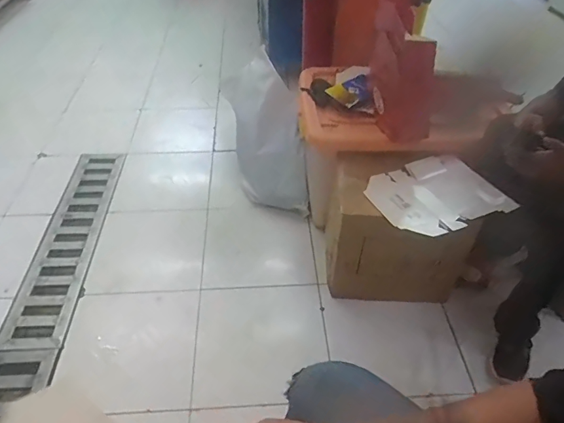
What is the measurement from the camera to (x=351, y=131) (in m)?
1.37

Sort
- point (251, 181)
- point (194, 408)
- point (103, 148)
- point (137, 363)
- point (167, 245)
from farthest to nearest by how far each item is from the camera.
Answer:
point (103, 148), point (251, 181), point (167, 245), point (137, 363), point (194, 408)

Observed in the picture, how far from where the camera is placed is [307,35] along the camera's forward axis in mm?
1850

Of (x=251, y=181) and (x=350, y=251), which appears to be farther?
(x=251, y=181)

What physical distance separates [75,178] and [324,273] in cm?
123.3

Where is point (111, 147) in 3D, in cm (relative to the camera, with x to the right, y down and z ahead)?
(-85.6, -32.1, 220.2)

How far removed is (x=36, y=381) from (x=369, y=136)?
1207 mm

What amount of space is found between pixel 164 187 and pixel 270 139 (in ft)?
1.76

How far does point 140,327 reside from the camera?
4.613ft

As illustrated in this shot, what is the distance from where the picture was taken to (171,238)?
1681 millimetres

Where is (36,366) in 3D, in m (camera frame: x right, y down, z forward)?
(-0.724, 0.457, 1.291)

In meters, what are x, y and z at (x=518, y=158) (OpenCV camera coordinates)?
(0.547, -0.122, 1.015)

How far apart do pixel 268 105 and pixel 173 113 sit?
60.8 cm

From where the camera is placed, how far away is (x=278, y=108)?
1779 millimetres

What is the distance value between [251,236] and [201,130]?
27.08 inches

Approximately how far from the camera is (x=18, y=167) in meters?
2.00

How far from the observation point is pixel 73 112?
2.17 meters

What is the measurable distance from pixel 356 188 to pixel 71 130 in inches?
61.71

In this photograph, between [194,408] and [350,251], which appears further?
[350,251]

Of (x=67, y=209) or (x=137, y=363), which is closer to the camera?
(x=137, y=363)

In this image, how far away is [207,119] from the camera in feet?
7.11

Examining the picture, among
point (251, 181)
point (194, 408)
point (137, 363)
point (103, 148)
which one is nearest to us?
point (194, 408)

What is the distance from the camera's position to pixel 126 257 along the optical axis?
1.64m
